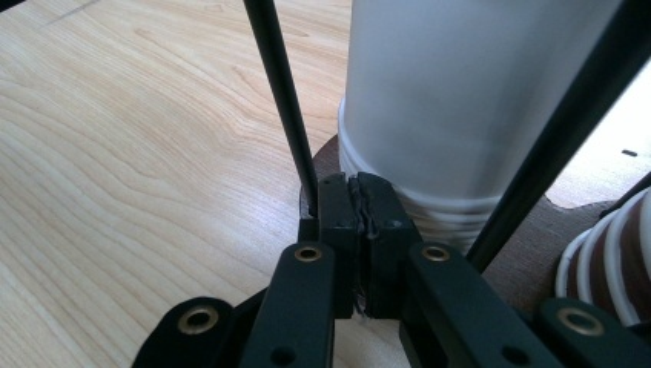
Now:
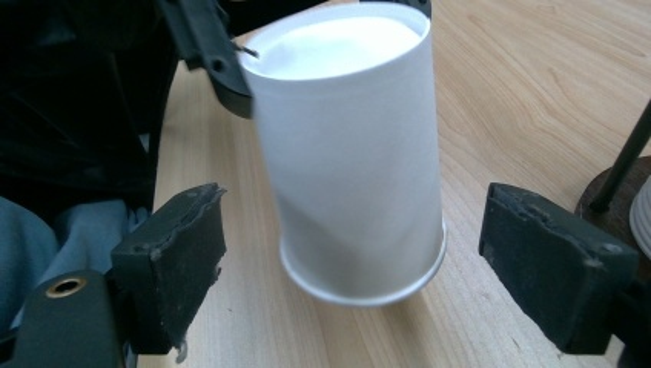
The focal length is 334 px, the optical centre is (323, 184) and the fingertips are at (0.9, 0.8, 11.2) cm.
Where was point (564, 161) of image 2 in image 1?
[276, 165]
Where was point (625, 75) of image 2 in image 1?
[299, 57]
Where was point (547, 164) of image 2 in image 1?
[261, 176]
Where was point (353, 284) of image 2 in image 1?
out of view
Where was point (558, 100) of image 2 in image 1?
[250, 99]
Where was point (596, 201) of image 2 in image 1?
[310, 206]
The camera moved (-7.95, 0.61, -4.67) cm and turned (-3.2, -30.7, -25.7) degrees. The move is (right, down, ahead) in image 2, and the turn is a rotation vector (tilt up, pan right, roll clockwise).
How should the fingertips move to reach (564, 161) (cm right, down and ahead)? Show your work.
Match in image 1: (276, 165)
Lens distortion: small
Without the rotation = (276, 165) rotated by (3.2, 30.7, 25.7) degrees = (476, 167)
Shift in x = 476 - 564 = -88 px
Pixels from centre = 476 - 323 = 153 px
Depth = (focal length * move right - pixels from centre * move ahead) / shift = (334 * (-7.95) - 153 * (-4.67)) / (-88) = (-2655.3 - (-714.51)) / (-88) = -1940.79 / (-88) = 22.1 cm
Right of the camera = (x - centre x) * depth / focal length = (564 - 323) * 22.1 / 334 = 15.9 cm
Down from the camera = (y - centre y) * depth / focal length = (161 - 184) * 22.1 / 334 = -1.5 cm
From the fingertips = (right, down, depth) - fingertips = (15.9, -1.5, 22.1) - (0.9, 0.8, 11.2) = (15.0, -2.3, 10.9) cm
Between the fingers? no
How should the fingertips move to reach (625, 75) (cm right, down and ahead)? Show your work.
Match in image 1: (299, 57)
Lens distortion: small
Without the rotation = (299, 57) rotated by (3.2, 30.7, 25.7) degrees = (564, 60)
Shift in x = 564 - 625 = -61 px
Pixels from centre = 564 - 323 = 241 px
Depth = (focal length * move right - pixels from centre * move ahead) / shift = (334 * (-7.95) - 241 * (-4.67)) / (-61) = (-2655.3 - (-1125.47)) / (-61) = -1529.83 / (-61) = 25.1 cm
Right of the camera: about 22.9 cm
Down from the camera: about -8.3 cm
From the fingertips = (right, down, depth) - fingertips = (22.9, -8.3, 25.1) - (0.9, 0.8, 11.2) = (22.0, -9.1, 13.9) cm
Between the fingers? no
